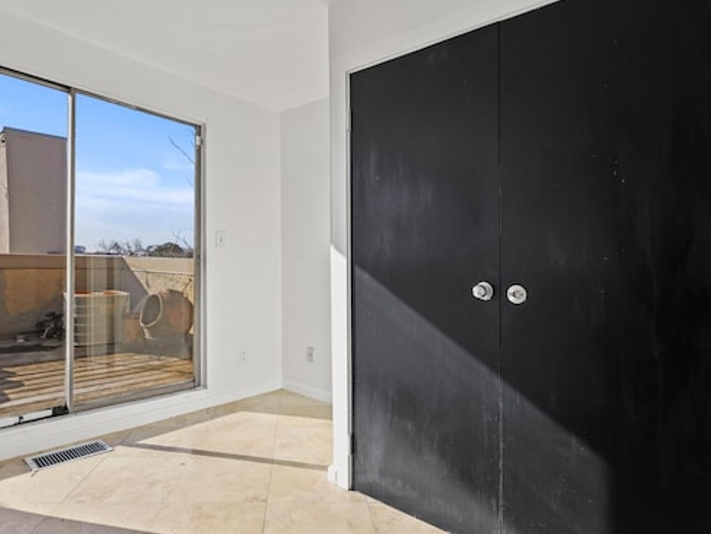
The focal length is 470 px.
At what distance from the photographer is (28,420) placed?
2.64 meters

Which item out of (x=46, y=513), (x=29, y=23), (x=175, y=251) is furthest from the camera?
(x=175, y=251)

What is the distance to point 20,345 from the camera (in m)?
2.80

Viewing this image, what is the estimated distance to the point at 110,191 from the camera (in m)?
3.09

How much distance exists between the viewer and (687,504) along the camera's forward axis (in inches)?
58.0

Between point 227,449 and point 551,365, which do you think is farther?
point 227,449

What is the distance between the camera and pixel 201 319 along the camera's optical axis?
3574 millimetres

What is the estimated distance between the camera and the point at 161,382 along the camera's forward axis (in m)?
3.40

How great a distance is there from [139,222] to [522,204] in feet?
8.54

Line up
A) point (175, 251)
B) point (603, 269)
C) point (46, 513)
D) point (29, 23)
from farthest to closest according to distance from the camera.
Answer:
point (175, 251) > point (29, 23) > point (46, 513) > point (603, 269)

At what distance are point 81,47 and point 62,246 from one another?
4.12 feet

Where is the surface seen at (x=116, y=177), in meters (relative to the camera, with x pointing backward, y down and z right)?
(-3.12, -0.62, -1.65)

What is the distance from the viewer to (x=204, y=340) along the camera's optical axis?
3578 millimetres

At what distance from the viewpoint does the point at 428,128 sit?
2045 millimetres

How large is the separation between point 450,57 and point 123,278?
252 centimetres

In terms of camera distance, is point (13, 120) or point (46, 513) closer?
point (46, 513)

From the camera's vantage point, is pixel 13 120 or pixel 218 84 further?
pixel 218 84

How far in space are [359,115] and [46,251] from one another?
6.96 ft

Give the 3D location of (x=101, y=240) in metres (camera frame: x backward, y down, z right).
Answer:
(-3.04, -0.18, -1.71)

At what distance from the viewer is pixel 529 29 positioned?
5.84 ft

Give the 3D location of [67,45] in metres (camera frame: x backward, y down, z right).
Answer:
(-2.75, -1.35, -1.76)

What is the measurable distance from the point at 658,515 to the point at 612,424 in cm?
28

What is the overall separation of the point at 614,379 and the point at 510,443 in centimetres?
44
